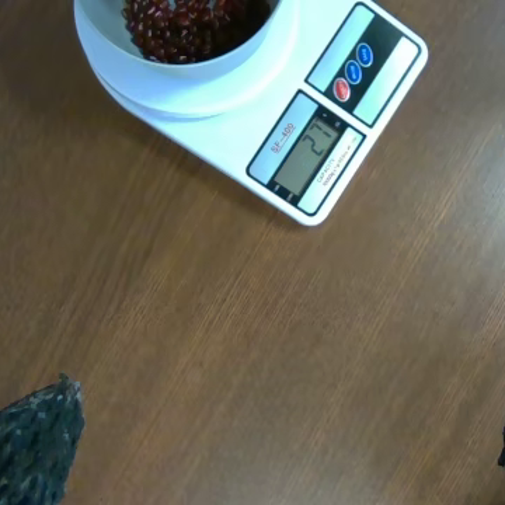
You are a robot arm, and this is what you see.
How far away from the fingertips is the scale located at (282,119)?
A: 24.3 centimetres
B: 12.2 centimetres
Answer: A
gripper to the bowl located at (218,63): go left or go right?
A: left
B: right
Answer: A
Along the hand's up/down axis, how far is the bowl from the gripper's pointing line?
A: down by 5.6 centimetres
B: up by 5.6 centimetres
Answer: B
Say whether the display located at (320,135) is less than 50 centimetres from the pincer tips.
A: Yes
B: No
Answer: A
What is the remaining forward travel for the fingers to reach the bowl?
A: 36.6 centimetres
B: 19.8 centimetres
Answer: B
